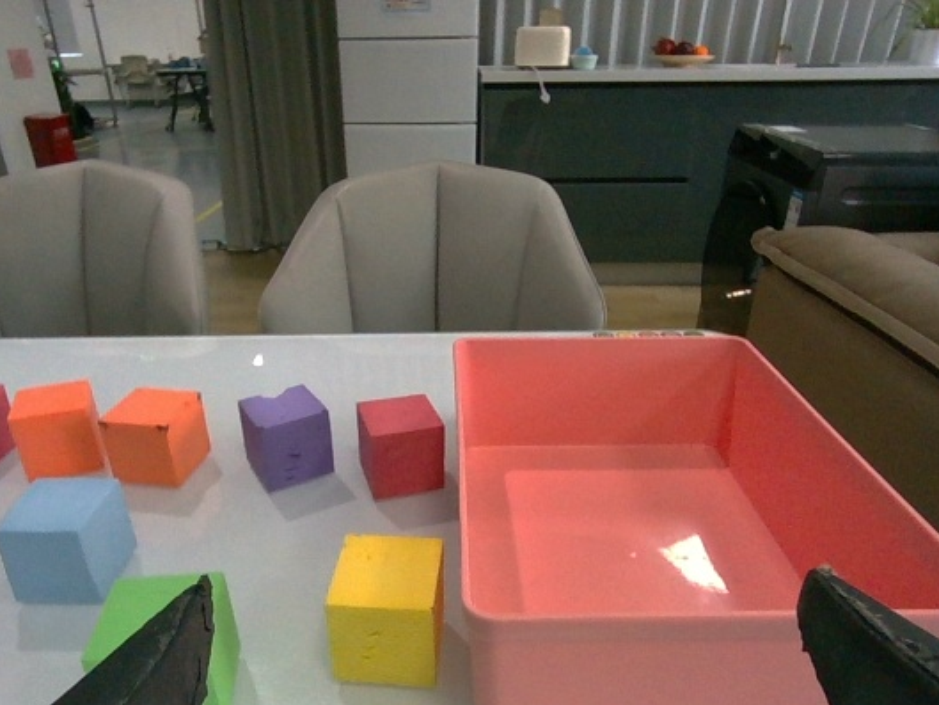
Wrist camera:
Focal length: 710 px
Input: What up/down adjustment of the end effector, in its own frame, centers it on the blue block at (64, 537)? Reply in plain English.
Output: Shift 208 mm down.
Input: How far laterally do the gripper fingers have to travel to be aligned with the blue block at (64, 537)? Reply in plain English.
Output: Probably 232 mm to the left.
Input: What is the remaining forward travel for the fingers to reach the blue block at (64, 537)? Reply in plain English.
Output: Something like 274 mm.
